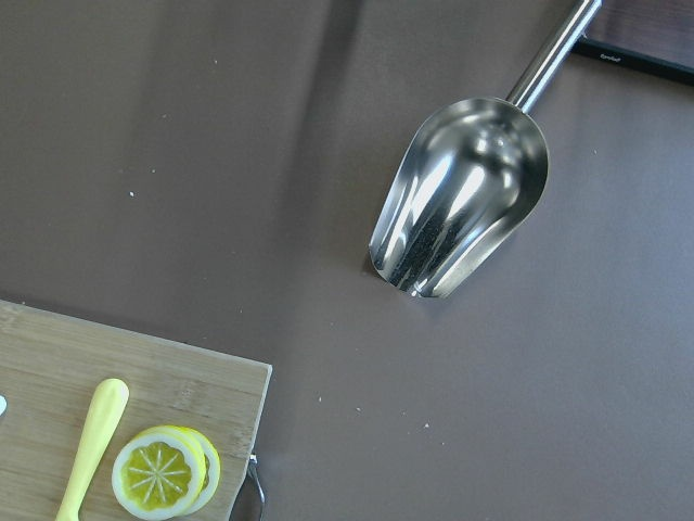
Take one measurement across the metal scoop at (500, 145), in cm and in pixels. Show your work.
True size ≈ 8.5 cm
Edge pixels: (436, 113), (547, 168)
Size in the image = √((547 − 436)² + (168 − 113)²) = 124 px
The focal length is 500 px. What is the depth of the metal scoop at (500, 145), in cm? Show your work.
Distance = focal length × true size ÷ size in the image = 500 × 8.5 ÷ 124 = 34.3 cm
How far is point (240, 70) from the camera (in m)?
0.39
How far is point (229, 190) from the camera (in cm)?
37.7
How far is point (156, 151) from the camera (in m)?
0.38
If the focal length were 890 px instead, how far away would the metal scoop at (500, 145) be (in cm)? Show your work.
Distance = focal length × true size ÷ size in the image = 890 × 8.5 ÷ 124 = 61.0 cm
